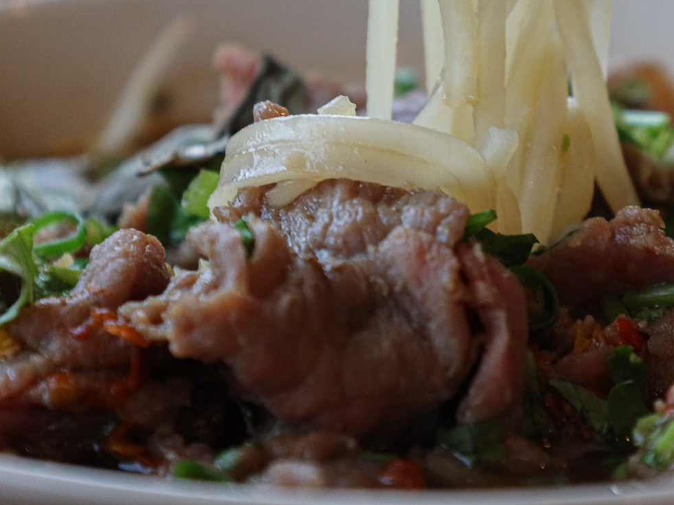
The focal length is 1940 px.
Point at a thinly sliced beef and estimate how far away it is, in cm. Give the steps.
Location: (324, 325)
Endpoints: (125, 308), (511, 361)
Span in the image = sqrt((511 - 125)**2 + (361 - 308)**2) = 390 px
Actual span ~ 4.6 cm
Depth = focal length * actual span / span in the image = 1940 * 4.6 / 390 = 22.9 cm
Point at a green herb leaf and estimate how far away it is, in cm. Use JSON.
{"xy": [16, 266], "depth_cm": 24.8}
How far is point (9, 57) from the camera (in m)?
0.345
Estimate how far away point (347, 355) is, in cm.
22.7
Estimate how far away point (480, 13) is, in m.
0.255
